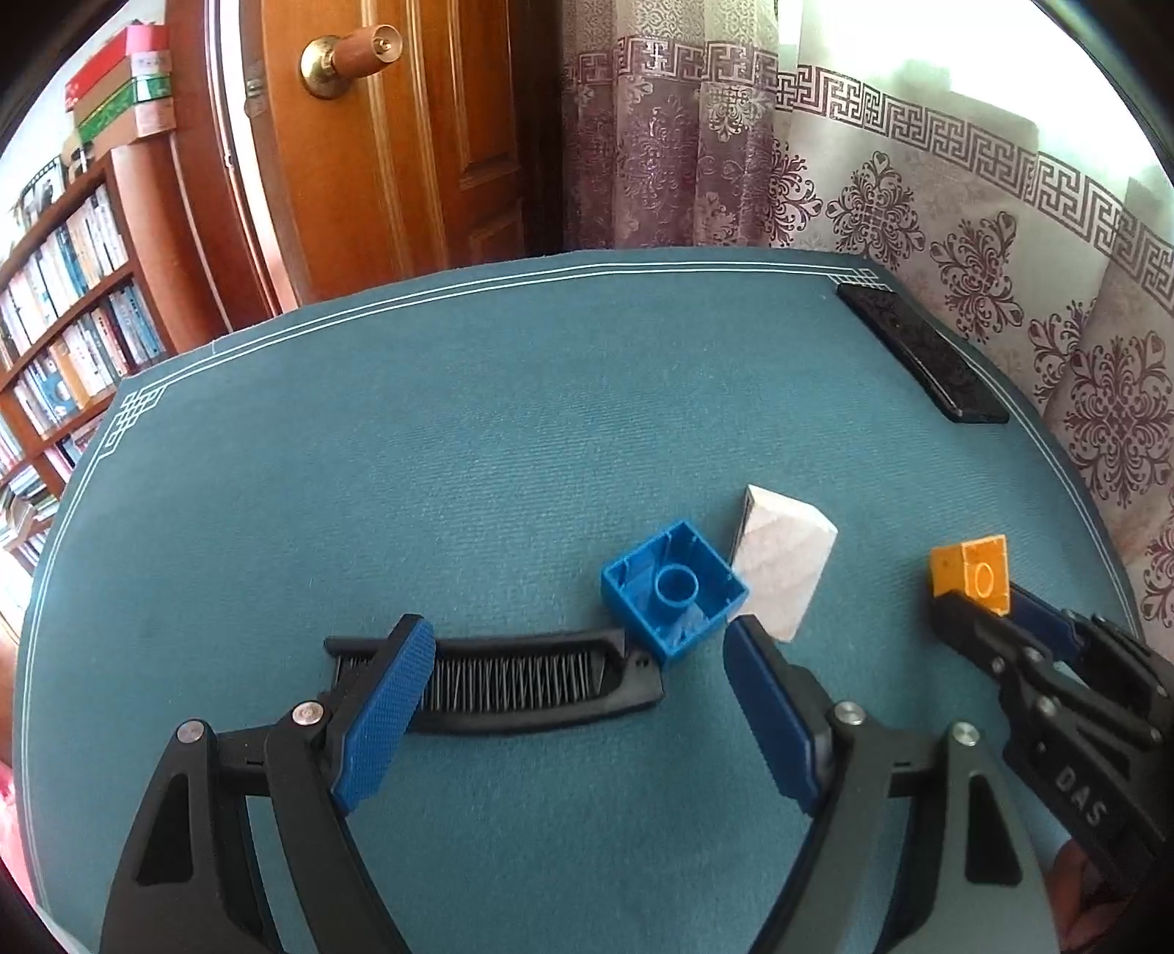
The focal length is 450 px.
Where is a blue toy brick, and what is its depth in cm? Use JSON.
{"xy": [670, 591], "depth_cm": 12.9}
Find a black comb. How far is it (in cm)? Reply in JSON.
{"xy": [491, 684], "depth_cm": 11.5}
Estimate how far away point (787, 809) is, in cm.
10.0
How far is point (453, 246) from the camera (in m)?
0.511
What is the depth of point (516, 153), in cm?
56.7
